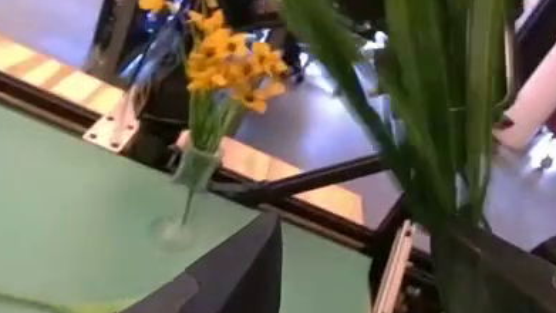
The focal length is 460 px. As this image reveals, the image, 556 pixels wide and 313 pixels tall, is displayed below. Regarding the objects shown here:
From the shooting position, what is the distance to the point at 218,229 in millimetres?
602

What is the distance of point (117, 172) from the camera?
607 millimetres

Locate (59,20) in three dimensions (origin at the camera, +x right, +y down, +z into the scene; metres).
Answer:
(-1.156, -0.721, 2.528)

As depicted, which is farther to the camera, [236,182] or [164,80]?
[236,182]

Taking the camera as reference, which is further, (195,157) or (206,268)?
(195,157)

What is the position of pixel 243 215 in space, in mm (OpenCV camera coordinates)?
(-45, 81, 642)

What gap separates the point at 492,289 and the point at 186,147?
446mm

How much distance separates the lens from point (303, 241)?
2.135 ft

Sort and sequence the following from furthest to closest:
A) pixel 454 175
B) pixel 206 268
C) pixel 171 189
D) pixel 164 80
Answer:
pixel 171 189 > pixel 164 80 > pixel 454 175 > pixel 206 268

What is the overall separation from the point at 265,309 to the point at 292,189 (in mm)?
549

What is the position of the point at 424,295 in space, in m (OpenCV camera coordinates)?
(0.230, 0.217, 0.705)

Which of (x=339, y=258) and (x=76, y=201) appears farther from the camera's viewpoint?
(x=339, y=258)

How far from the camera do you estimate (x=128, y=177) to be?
609 mm

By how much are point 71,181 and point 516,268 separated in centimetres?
57.0

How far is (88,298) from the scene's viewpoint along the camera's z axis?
0.463m

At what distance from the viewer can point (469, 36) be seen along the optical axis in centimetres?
10.0

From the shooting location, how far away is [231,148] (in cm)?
77.3

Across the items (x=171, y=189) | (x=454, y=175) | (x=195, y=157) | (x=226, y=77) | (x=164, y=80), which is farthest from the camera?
(x=171, y=189)

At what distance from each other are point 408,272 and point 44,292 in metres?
0.489

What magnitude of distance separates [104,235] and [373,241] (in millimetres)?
372

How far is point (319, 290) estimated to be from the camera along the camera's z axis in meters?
0.591

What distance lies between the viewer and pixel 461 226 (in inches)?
3.64

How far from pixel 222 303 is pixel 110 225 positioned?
20.16 inches
